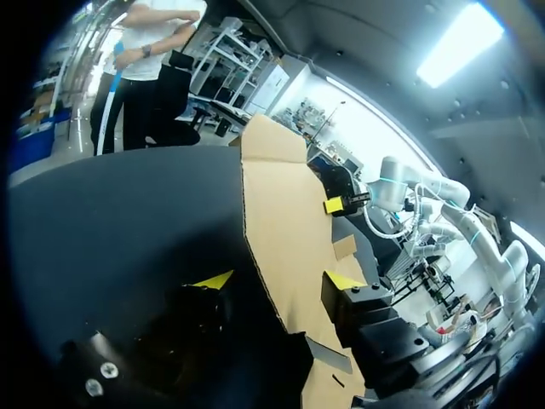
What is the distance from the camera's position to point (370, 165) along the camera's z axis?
13.708ft

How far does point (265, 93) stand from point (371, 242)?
3.719 meters

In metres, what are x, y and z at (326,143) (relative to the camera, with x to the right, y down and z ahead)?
(1.216, -1.772, 4.408)

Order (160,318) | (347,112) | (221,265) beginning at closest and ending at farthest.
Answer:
1. (160,318)
2. (221,265)
3. (347,112)

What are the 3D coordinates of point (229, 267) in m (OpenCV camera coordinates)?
(-0.072, 0.081, 0.238)

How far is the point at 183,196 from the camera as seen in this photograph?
0.289m

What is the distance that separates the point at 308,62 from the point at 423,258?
471.1 cm

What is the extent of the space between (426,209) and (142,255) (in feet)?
5.453

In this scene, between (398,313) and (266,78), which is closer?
(398,313)

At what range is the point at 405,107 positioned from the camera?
3044 millimetres

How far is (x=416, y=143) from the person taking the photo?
127.76 inches

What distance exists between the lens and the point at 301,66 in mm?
3396

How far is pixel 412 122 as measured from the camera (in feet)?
10.180

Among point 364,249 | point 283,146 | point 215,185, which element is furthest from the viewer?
point 364,249

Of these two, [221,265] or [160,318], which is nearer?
[160,318]

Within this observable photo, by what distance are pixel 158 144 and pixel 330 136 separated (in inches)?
167.29

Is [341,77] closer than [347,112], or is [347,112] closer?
[341,77]

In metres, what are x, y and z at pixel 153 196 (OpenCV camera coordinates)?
(-0.209, -0.023, 0.242)

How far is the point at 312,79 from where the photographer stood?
398.4 centimetres

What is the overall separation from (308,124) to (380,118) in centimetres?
198.6

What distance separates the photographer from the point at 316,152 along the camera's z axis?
4.303m

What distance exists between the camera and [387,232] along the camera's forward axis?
121.1 centimetres

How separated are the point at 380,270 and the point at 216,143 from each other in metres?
2.794
